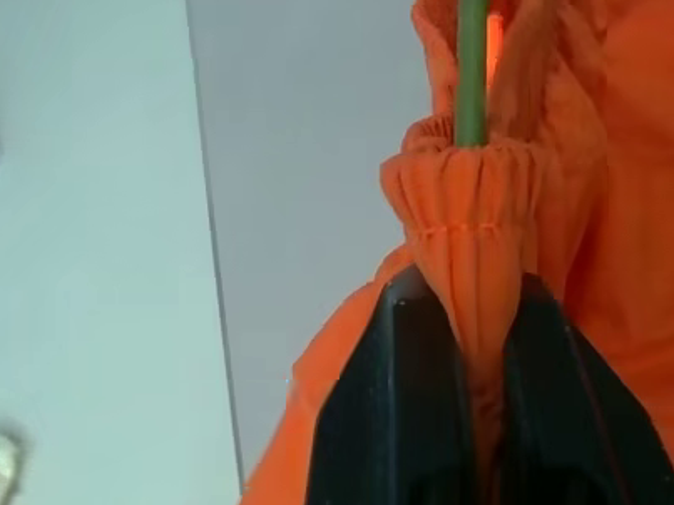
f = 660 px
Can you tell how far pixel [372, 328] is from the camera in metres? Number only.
0.072
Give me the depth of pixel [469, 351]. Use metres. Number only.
0.071
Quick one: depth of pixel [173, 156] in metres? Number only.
0.447
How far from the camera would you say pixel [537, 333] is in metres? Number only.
0.069
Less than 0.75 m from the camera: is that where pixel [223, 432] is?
Yes
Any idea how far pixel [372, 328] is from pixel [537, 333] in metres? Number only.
0.018
